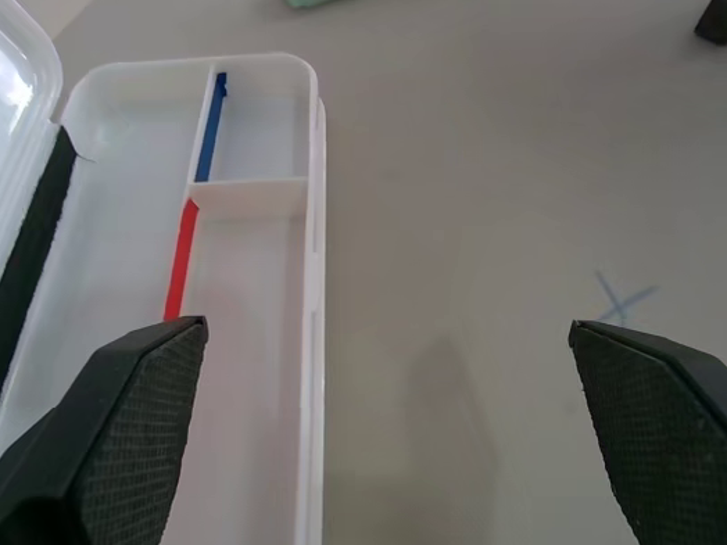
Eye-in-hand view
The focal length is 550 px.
Prompt: How far from the camera would you say pixel (x=46, y=261) is? Round it. Spell it out.
Response: Seventeen centimetres.

Prompt: Say the depth of pixel (x=6, y=189). Round it. Spell it out.
Response: Fifteen centimetres.

Prompt: Is pixel (x=711, y=358) out past 6 centimetres from the camera? (Y/N)
Response: Y.

Prompt: Is it pixel (x=21, y=76) or pixel (x=274, y=111) that's farther from the camera?
Response: Pixel (x=274, y=111).

Prompt: At what distance from the camera does pixel (x=140, y=538) appear? Round it. Spell it out.
Response: Seven centimetres.

